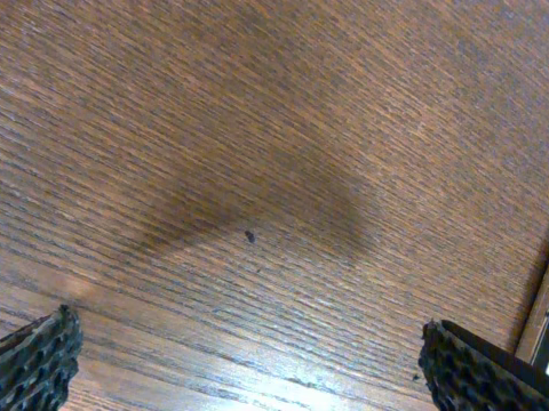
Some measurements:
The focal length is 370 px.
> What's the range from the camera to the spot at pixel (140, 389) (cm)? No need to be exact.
10
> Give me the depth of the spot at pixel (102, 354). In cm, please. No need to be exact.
10
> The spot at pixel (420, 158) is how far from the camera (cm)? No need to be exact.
12
